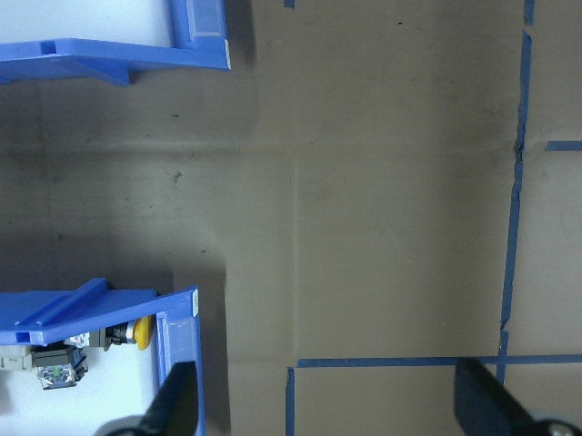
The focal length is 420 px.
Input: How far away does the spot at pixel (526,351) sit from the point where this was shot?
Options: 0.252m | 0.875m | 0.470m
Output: 0.470m
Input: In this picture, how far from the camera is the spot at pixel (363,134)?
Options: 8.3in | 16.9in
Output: 16.9in
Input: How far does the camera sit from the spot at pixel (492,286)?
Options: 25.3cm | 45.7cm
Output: 45.7cm
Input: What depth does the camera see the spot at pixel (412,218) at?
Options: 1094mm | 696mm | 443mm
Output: 443mm
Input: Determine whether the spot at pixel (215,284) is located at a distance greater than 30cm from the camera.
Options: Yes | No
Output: Yes
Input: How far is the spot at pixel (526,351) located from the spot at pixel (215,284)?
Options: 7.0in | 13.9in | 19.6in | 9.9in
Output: 13.9in
